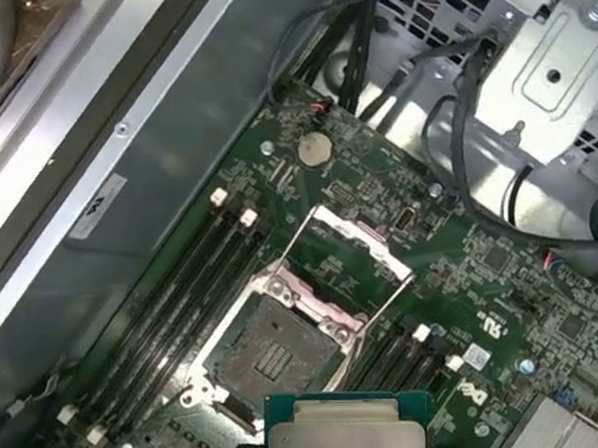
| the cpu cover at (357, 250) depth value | 13.1 inches |
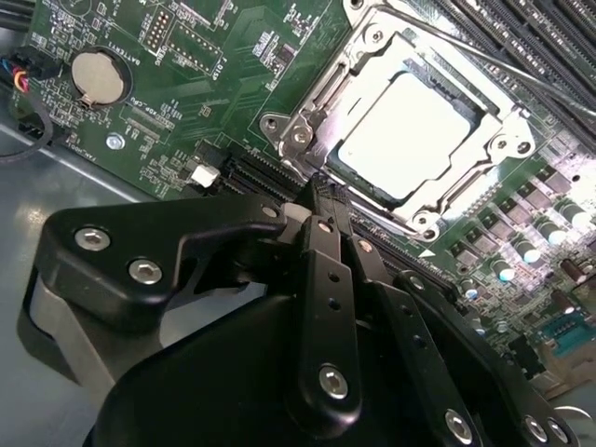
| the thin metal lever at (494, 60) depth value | 5.5 inches |
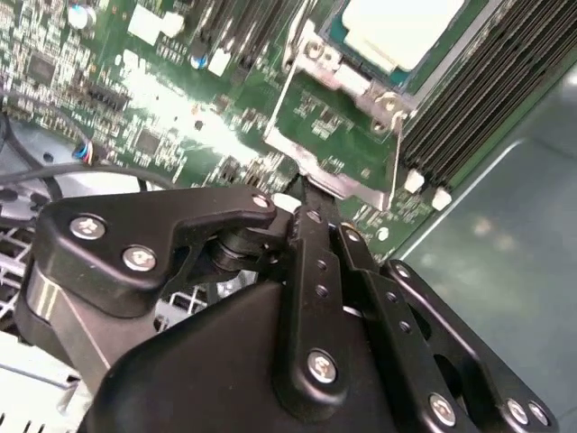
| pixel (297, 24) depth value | 6.4 inches |
